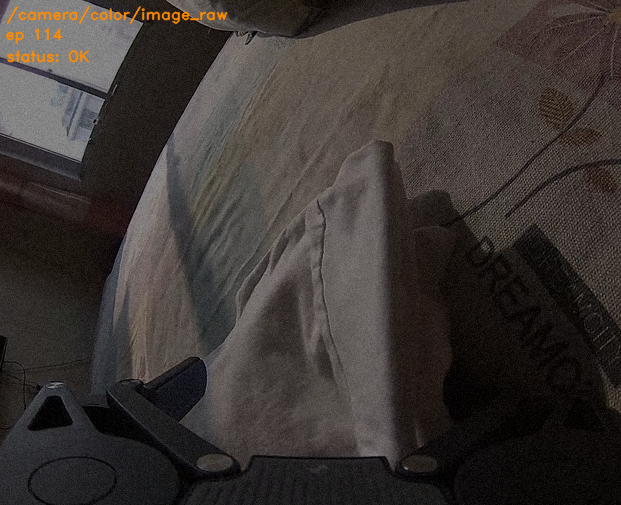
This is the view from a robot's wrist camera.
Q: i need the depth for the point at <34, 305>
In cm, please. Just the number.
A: 200.1
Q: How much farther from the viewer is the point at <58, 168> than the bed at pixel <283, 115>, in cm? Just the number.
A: 180.7
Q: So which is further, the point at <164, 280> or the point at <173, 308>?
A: point at <164, 280>
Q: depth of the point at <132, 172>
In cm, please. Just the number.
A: 234.2
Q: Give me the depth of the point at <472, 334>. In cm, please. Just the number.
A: 12.7
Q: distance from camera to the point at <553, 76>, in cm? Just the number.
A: 12.4
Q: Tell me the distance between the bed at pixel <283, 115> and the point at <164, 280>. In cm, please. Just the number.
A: 35.7
